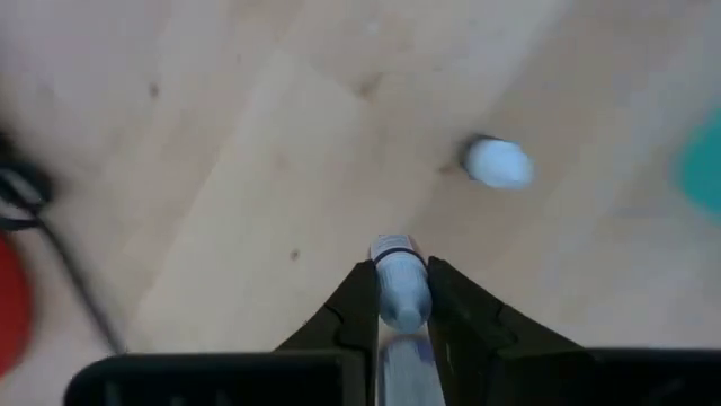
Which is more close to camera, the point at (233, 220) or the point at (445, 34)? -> the point at (445, 34)
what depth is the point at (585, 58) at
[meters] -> about 0.162 m
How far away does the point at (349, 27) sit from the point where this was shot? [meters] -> about 0.162 m
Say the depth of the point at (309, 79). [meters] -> about 0.169 m
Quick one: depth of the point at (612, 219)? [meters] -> about 0.182 m
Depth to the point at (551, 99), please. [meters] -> about 0.167 m
